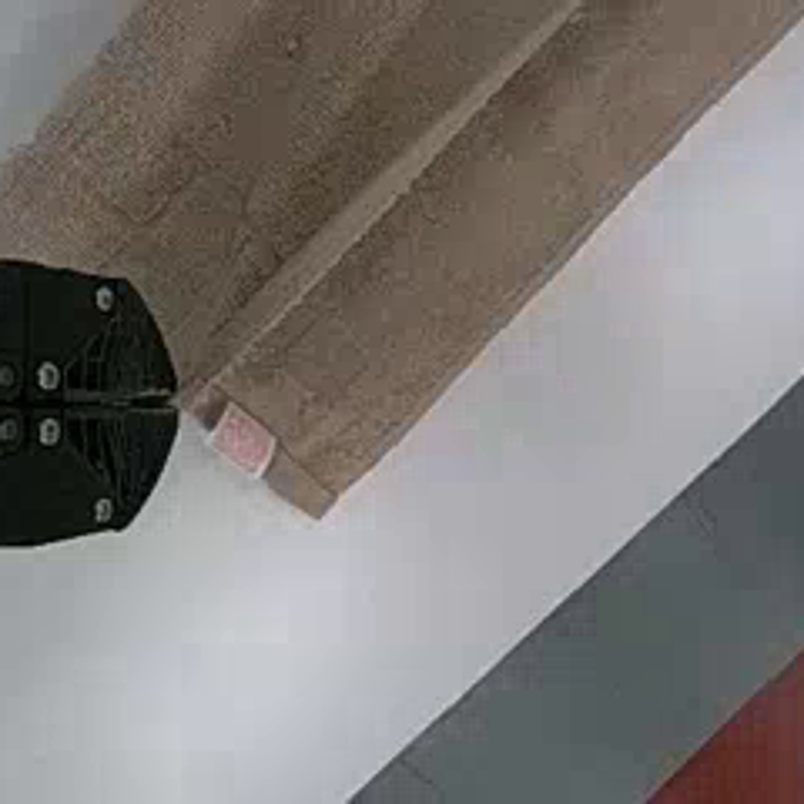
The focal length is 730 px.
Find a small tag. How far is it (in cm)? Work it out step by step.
Location: (239, 440)
Endpoints: (218, 422), (269, 460)
Span in the image = √((269 - 218)² + (460 - 422)²) = 64 px
Actual span ≈ 2.8 cm
Depth = focal length · actual span / span in the image = 730 · 2.8 / 64 = 31.9 cm
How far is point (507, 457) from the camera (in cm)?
36.6
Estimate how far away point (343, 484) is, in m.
0.34
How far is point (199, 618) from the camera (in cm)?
33.3
